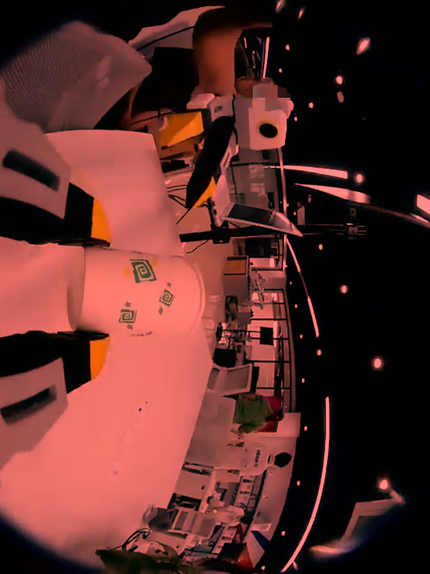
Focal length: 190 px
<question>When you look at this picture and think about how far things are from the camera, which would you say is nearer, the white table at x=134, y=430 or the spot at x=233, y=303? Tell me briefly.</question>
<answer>Looks like the white table at x=134, y=430.</answer>
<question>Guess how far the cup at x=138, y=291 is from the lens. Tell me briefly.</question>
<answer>It's about 0.10 meters away.</answer>
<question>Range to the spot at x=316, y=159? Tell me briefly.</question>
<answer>2.96 meters.</answer>
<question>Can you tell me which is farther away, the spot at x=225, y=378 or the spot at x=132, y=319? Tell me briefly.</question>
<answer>The farther one is the spot at x=225, y=378.</answer>
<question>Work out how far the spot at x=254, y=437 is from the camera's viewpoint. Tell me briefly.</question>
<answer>Around 3.33 meters.</answer>
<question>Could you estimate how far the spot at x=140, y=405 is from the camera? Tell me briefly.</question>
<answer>Looks like 0.40 meters.</answer>
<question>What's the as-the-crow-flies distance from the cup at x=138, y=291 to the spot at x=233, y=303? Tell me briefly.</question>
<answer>Roughly 5.16 meters in a straight line.</answer>
